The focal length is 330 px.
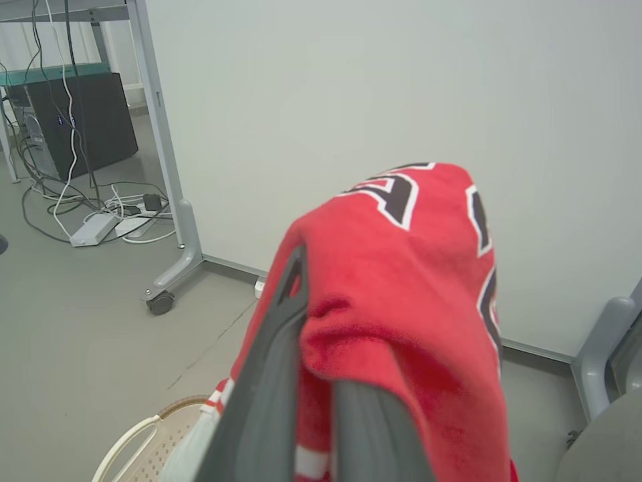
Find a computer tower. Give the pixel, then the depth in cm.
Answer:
[74, 121], 147.5 cm

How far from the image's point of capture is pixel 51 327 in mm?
787

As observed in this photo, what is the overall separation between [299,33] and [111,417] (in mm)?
775

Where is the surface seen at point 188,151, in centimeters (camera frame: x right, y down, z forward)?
(-31.5, -21.2, 77.1)

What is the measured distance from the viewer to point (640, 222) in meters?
0.484

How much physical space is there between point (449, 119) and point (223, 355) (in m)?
0.652

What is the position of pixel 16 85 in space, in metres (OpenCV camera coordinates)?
(-1.233, -0.630, 1.249)

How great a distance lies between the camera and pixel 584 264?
546 mm

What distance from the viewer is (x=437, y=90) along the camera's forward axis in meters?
0.508

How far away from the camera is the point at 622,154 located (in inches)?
17.81

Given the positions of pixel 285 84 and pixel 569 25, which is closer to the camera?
pixel 569 25

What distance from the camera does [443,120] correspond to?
0.526 meters

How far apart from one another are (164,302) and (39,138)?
1.208 meters

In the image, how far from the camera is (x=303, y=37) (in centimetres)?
54.7

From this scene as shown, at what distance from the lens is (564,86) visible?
0.442m

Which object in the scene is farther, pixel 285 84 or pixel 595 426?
pixel 285 84

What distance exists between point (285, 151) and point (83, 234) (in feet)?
2.948

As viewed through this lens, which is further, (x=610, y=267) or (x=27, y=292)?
(x=27, y=292)
